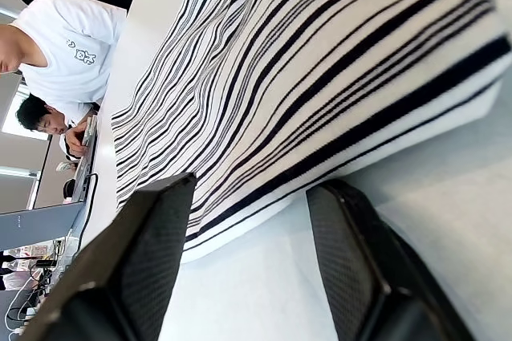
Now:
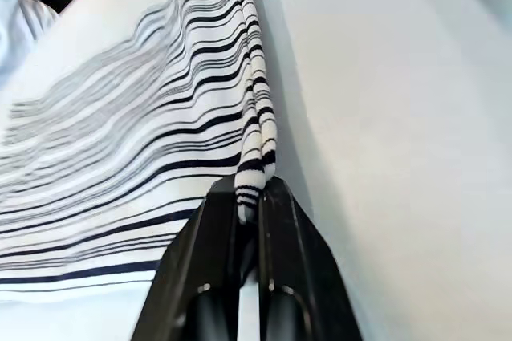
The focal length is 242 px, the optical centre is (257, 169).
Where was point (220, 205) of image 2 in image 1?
on the gripper
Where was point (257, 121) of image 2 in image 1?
moved
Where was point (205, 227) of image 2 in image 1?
on the gripper
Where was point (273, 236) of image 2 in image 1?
on the gripper
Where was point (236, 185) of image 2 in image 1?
moved
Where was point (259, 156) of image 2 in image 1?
moved
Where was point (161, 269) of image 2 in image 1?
on the gripper
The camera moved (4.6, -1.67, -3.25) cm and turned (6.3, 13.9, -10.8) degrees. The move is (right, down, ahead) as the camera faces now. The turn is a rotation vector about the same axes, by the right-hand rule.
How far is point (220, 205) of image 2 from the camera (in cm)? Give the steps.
In image 1: it moves with the camera, so can't triangulate
Estimated depth ≈ 6.8 cm
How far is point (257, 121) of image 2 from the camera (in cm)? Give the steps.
In image 1: it moved, so can't triangulate
Estimated depth ≈ 10.1 cm
